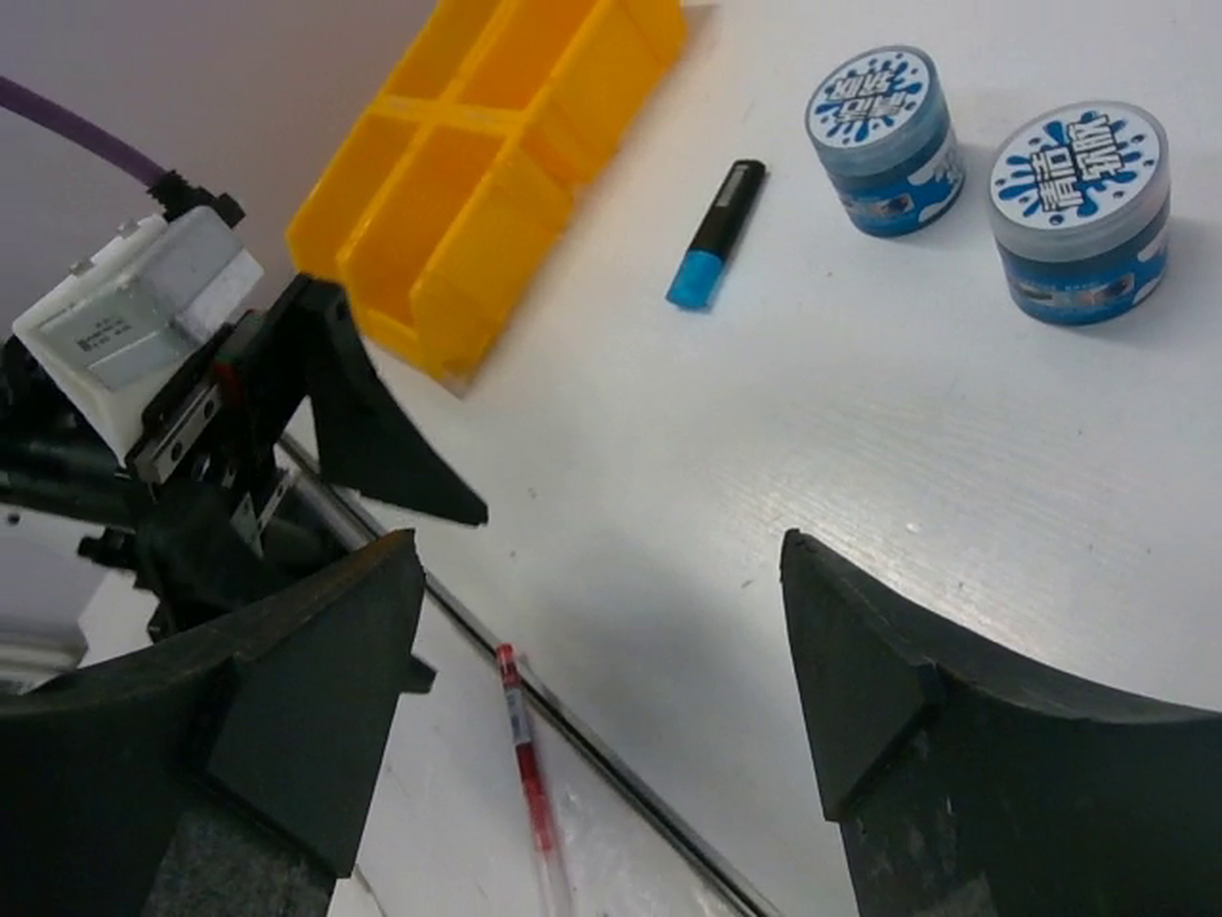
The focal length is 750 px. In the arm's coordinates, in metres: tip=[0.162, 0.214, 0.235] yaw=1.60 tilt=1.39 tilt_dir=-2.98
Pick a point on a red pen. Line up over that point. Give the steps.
Red pen: pixel (548, 864)
Going straight down, the gripper lands at: (910, 704)
Offset right in the picture ≈ -0.185 m
Offset up in the picture ≈ -0.064 m
Picture right, in the arm's axes = (cos(yaw), sin(yaw)) = (cos(1.60), sin(1.60)) = (-0.029, 1.000)
Picture up, in the arm's axes = (-sin(yaw), cos(yaw)) = (-1.000, -0.029)
Move = offset right × picture right + offset up × picture up = -0.185 × (-0.029, 1.000) + (-0.064) × (-1.000, -0.029) = (0.069, -0.183) m
Target = tip + move = (0.162, 0.214) + (0.069, -0.183) = (0.231, 0.031) m
Distance to move = √(0.069² + (-0.183)²) = 0.196 m
Lined up before moving (within 0.02 m)? 0.196 ≥ 0.02, so no
